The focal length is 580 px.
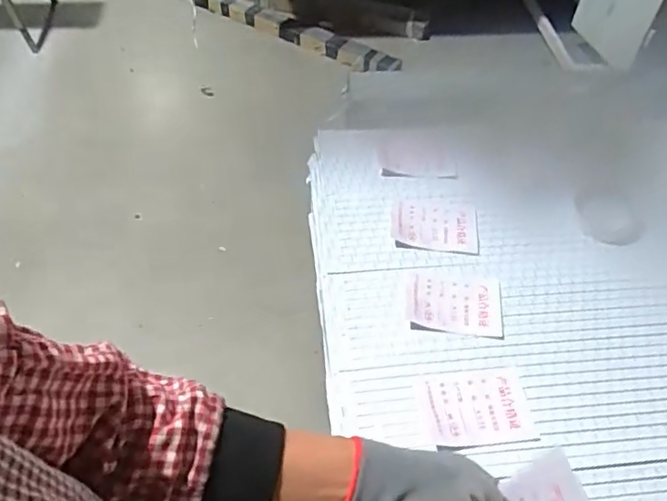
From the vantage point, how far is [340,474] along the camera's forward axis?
0.394 m

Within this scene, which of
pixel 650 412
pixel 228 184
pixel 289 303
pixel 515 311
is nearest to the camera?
pixel 650 412

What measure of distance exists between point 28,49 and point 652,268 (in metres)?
2.506

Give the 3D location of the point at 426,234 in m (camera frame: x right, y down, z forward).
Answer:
(0.111, -0.019, 0.685)

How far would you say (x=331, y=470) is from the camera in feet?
1.290

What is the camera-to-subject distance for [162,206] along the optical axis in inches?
75.46

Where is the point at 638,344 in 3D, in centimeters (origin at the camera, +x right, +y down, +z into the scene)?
(32.6, 10.1, 59.9)

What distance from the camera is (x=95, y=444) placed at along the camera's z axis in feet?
1.105

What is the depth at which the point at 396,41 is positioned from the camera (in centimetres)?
248.5

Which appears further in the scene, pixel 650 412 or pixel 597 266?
pixel 597 266

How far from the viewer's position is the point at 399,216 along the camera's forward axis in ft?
2.305

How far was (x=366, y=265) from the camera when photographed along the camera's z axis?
658 mm

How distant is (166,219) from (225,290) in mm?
327

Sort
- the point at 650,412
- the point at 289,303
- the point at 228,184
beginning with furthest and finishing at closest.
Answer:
the point at 228,184 → the point at 289,303 → the point at 650,412

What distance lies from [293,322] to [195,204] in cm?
53.1

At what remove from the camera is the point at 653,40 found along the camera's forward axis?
7.182 ft

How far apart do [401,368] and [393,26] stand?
228.6 cm

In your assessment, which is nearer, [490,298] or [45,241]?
[490,298]

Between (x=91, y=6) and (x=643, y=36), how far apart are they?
2.318 m

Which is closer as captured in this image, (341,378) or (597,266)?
(341,378)

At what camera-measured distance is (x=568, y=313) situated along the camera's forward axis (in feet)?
2.036

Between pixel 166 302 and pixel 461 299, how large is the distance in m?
1.292

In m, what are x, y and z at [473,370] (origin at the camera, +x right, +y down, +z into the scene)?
(0.142, 0.121, 0.577)
